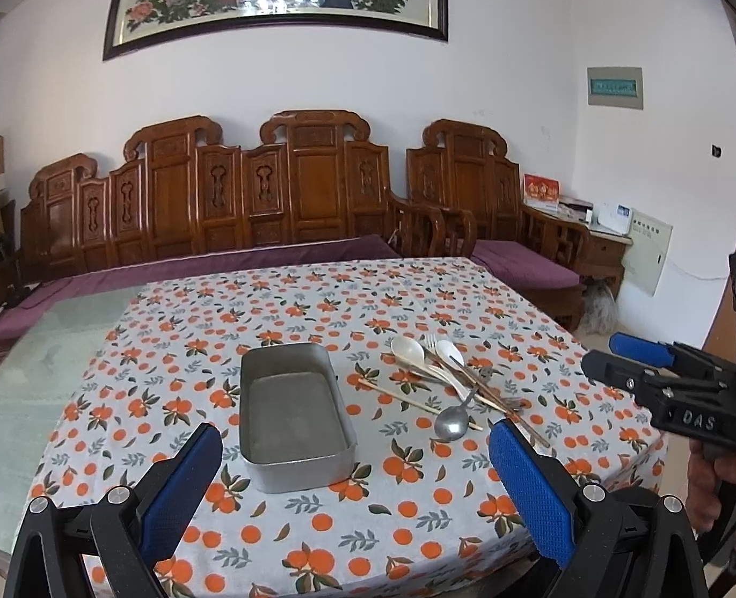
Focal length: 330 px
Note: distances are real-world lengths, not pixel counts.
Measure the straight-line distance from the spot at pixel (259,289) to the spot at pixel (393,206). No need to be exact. Close to 0.91 metres.
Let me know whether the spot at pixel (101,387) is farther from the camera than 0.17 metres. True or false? True
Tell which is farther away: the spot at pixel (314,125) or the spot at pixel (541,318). The spot at pixel (314,125) is the more distant one.
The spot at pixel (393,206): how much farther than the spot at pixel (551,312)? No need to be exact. That's about 0.20 metres.
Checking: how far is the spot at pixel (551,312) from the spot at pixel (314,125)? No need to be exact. About 1.37 metres apart.
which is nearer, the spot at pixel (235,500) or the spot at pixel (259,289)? The spot at pixel (235,500), I think.
